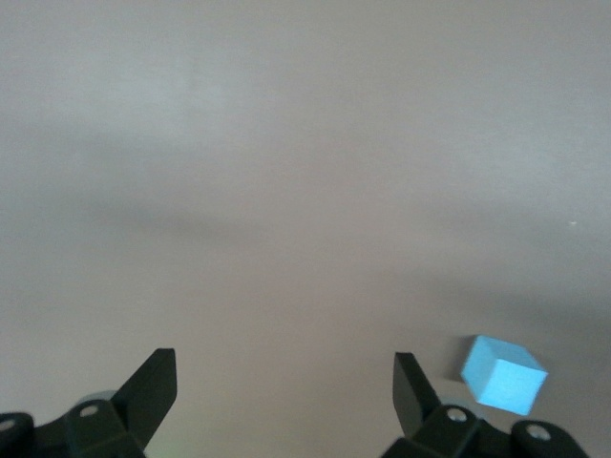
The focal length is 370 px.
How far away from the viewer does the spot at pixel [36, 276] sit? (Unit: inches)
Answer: 20.3
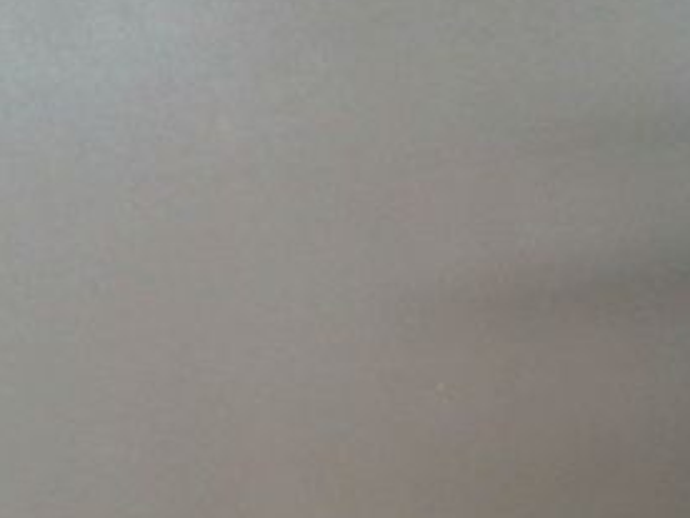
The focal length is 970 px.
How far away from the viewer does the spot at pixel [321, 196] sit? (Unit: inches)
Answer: 23.1
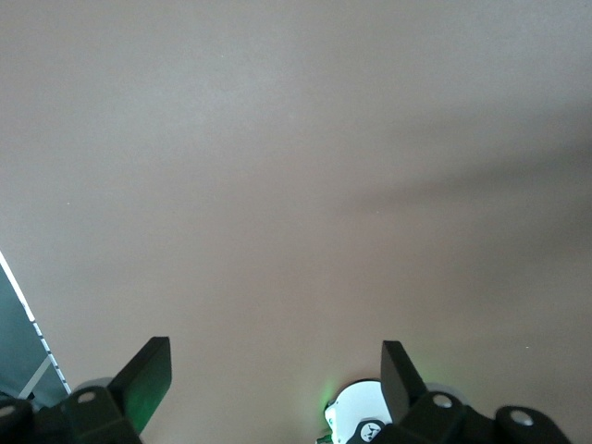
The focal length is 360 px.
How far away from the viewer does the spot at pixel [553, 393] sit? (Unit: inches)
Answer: 26.5
